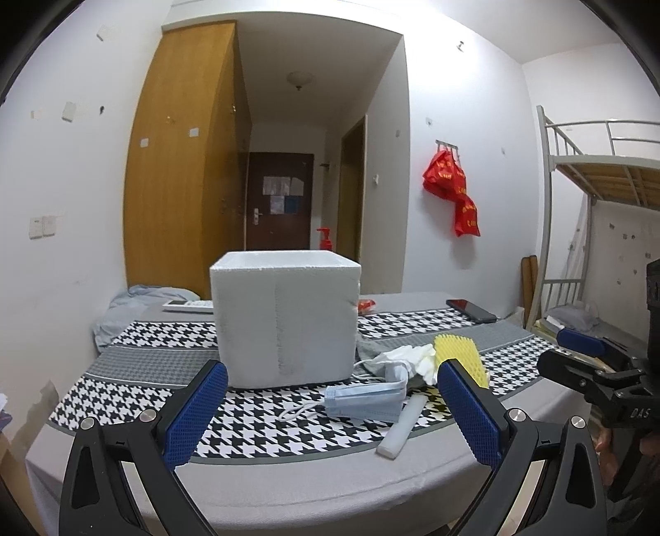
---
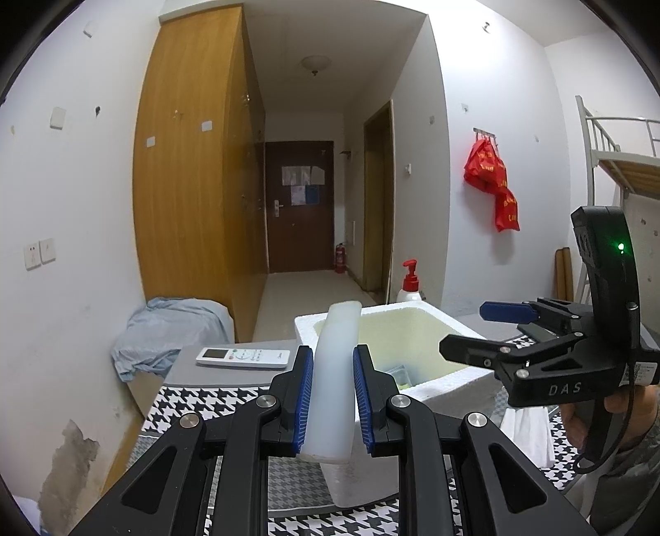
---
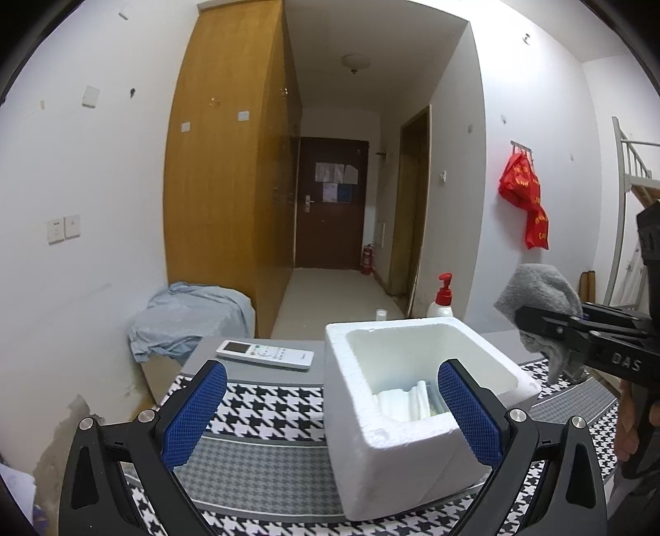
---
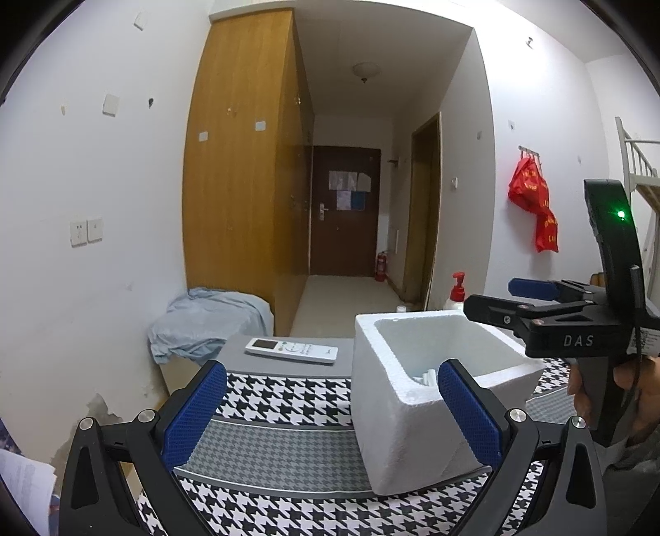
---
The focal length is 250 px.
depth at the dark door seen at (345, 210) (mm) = 3682
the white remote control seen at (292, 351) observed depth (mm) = 487
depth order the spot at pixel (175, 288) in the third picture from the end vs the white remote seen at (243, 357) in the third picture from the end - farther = spot at pixel (175, 288) in the third picture from the end
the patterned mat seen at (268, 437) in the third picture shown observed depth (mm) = 288
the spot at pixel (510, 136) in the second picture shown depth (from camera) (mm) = 1196
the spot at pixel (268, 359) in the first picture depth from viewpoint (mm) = 290
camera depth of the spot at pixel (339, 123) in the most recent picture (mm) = 3275
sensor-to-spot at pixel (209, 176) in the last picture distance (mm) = 1220
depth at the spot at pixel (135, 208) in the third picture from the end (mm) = 1067
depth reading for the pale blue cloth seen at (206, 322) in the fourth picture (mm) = 1110
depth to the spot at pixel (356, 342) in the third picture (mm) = 277
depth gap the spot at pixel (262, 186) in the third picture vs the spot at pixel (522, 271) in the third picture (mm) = 1221
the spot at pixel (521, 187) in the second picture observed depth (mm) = 1320
